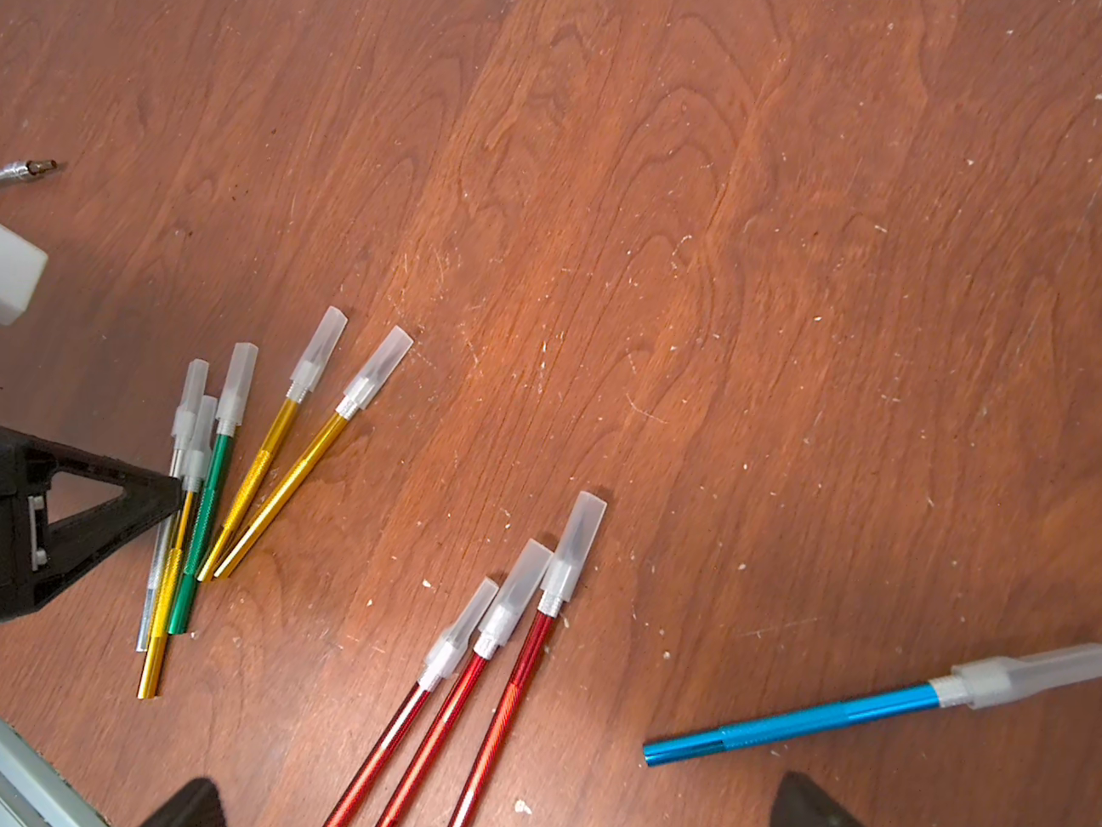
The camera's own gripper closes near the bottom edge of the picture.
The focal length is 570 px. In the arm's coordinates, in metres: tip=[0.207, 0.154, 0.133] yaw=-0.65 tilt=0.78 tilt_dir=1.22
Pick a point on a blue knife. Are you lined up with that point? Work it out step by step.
Blue knife: at (798, 721)
Where the gripper would land if lowered vertically: (598, 727)
Error right in the image ~ 0.067 m
Error up in the image ~ 0.004 m
Image right, in the arm's axes = (cos(yaw), sin(yaw)) = (cos(-0.65), sin(-0.65)) = (0.796, -0.605)
Image up, in the arm's axes = (-sin(yaw), cos(yaw)) = (0.605, 0.796)
Move = error right * image right + error up * image up = 0.067 * (0.796, -0.605) + 0.004 * (0.605, 0.796) = (0.056, -0.037) m
New position = tip + move = (0.207, 0.154) + (0.056, -0.037) = (0.263, 0.117) m
Length of the move = sqrt(0.056**2 + (-0.037)**2) = 0.067 m
Lined up (within 0.02 m)? 0.067 >= 0.02, so no
